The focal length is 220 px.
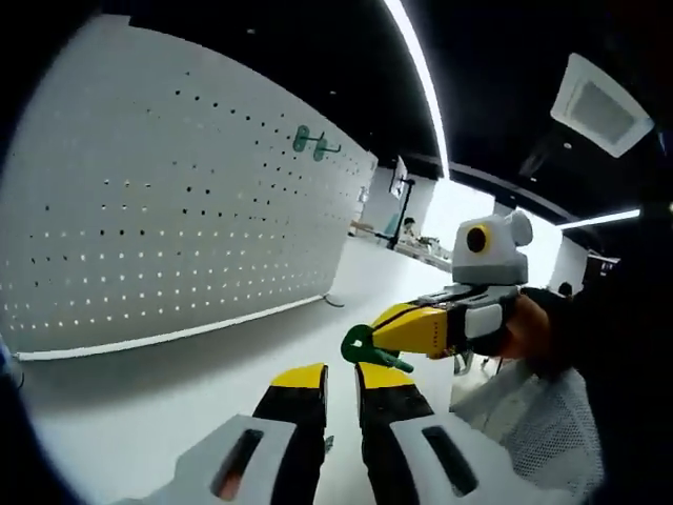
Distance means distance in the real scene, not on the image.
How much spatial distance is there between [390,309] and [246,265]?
0.242 m

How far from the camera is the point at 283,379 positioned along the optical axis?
8.6 centimetres

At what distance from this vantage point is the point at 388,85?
2449 mm

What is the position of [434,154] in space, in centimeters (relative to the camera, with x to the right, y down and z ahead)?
(215.3, -235.6, 429.1)

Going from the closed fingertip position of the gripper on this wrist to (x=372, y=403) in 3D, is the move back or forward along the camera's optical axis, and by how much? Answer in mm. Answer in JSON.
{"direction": "back", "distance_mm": 58}

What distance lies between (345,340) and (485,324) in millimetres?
96

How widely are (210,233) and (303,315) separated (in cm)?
26.6

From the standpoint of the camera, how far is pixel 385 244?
246.9 cm

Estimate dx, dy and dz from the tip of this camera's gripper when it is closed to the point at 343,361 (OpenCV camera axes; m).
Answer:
(0.009, 0.117, 0.213)

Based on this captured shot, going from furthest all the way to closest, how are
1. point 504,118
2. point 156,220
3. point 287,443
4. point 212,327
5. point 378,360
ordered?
1. point 504,118
2. point 212,327
3. point 156,220
4. point 378,360
5. point 287,443

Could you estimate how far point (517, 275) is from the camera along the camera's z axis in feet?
0.475

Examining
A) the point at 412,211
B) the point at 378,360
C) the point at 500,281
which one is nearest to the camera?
the point at 378,360

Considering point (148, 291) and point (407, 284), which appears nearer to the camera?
point (148, 291)

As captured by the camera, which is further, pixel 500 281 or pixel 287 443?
pixel 500 281

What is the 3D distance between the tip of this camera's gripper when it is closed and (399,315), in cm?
5.1

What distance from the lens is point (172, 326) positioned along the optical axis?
9.15 inches

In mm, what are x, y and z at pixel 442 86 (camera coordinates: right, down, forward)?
(1358, -2266, 2042)

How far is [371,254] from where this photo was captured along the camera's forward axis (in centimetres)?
148.3

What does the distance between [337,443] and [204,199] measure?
1.037ft

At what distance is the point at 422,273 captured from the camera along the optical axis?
4.536 ft

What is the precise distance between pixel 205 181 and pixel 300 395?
0.805 feet

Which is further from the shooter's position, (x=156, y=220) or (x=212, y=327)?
(x=212, y=327)

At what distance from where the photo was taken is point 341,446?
0.178 meters

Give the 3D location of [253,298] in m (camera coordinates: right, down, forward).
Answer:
(-0.145, 0.067, 0.358)

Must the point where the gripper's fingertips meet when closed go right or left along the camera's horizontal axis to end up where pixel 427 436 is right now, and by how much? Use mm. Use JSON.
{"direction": "right", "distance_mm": 29}

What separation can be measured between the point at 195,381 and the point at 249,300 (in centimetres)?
17.6

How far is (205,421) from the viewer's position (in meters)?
0.149
